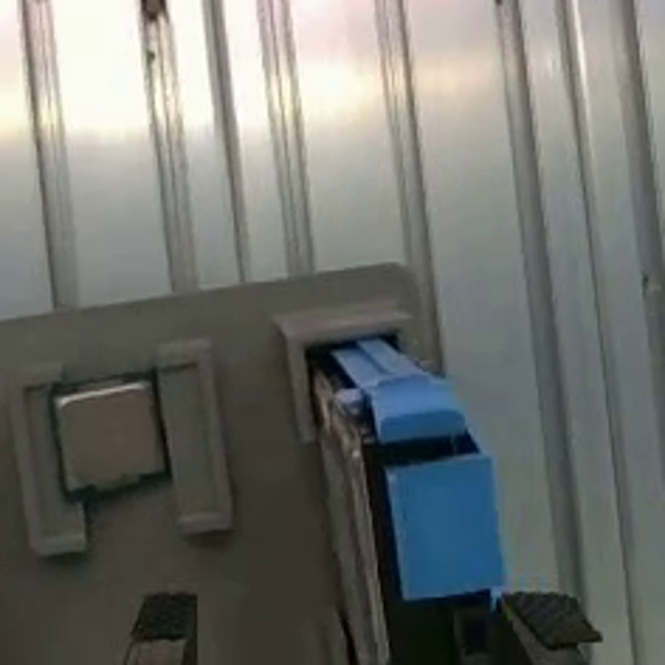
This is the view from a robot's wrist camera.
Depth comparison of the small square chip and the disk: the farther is the small square chip.
